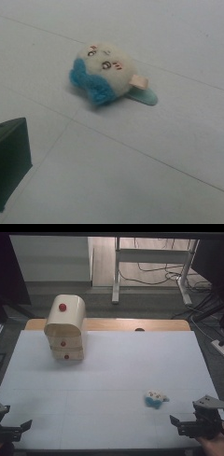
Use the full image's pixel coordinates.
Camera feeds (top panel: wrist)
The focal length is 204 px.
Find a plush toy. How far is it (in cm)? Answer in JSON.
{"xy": [107, 73], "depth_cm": 17.7}
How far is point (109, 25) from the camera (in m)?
0.25
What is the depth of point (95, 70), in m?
0.18
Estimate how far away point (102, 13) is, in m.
0.27
